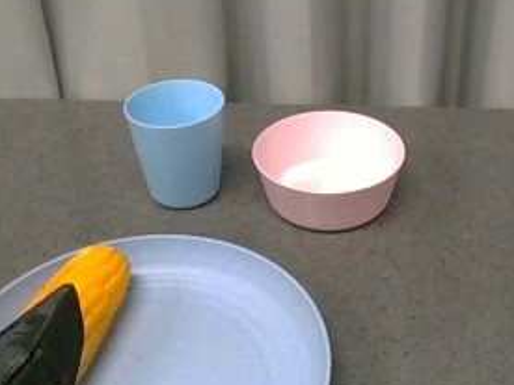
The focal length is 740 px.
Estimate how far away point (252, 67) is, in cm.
74.6
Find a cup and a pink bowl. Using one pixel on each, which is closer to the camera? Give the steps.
Cup: at (189, 179), depth ~ 57.6 cm
Pink bowl: at (330, 164), depth ~ 63.6 cm
Compare the depths: 57.6 < 63.6
Answer: cup
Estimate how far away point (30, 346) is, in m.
0.084
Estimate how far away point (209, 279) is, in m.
0.500
